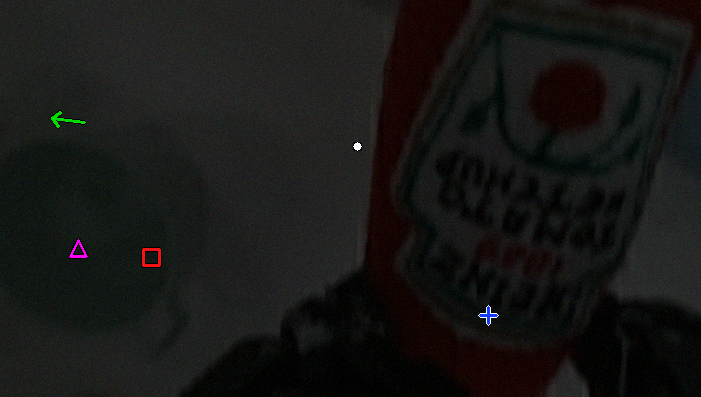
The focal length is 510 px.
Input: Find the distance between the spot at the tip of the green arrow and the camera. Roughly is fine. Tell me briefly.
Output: Roughly 343 mm.
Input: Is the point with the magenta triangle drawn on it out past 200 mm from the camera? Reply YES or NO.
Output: YES
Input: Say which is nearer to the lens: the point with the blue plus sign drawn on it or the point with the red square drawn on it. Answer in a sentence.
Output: The point with the blue plus sign drawn on it is closer to the camera.
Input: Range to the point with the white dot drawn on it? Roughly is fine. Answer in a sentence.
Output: Its depth is about 350 mm.
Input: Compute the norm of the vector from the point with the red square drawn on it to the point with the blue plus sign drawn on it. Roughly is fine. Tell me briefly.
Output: 280 mm or so.
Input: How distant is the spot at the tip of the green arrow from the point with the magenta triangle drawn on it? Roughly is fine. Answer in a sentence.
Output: It comes to 90 mm.
